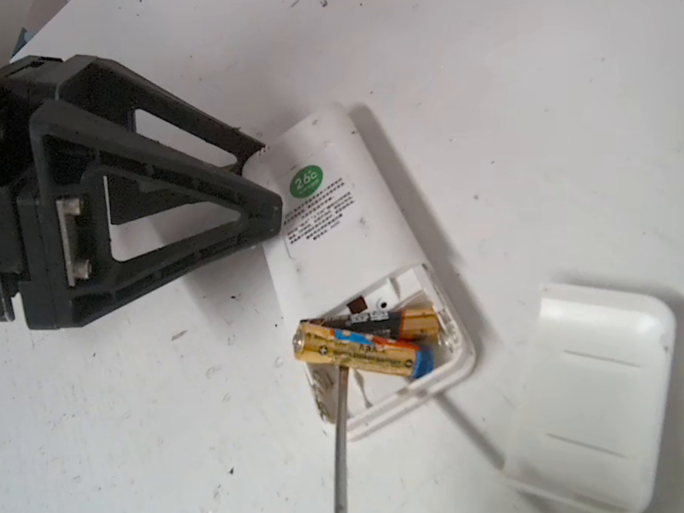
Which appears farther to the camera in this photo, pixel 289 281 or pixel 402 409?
pixel 289 281

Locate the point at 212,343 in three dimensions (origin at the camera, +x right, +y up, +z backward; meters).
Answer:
(-0.053, -0.034, -0.211)

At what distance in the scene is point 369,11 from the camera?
0.906ft

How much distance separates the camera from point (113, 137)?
0.16 meters

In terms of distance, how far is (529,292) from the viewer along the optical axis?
16.1 cm

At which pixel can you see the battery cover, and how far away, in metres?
(590,404), 0.136 metres

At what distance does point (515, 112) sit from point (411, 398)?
0.361 ft

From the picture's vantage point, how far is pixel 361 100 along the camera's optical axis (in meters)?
0.24

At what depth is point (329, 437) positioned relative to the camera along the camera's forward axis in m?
0.17

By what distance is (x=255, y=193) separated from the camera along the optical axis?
181 mm

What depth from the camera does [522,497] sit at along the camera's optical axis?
0.14 metres

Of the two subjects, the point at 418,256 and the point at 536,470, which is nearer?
the point at 536,470

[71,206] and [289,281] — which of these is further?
[289,281]

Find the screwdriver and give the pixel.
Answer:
(340, 467)

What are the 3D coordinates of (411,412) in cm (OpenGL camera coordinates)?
(2.2, -4.6, -15.9)

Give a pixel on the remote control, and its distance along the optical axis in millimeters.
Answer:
[337, 220], 187 millimeters

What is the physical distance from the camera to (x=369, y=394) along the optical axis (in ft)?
0.53

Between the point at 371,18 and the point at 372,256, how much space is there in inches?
5.94

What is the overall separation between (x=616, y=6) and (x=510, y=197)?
0.09 meters

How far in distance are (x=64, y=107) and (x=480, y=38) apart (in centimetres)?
16.5
